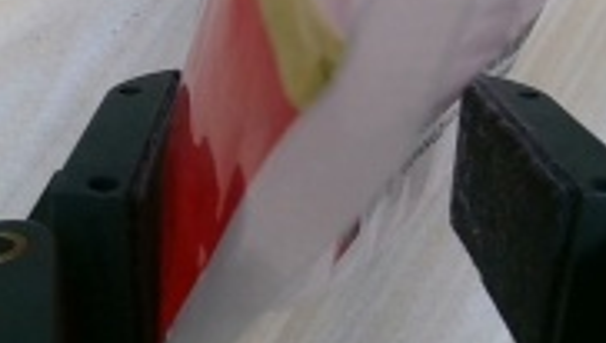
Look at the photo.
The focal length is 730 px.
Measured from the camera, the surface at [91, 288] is 3.1 inches away.
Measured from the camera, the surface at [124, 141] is 3.4 inches away.
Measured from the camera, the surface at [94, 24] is 7.1 inches away.
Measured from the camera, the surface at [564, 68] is 7.7 inches away.
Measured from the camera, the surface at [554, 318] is 3.3 inches away.
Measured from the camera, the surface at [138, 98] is 3.9 inches away.
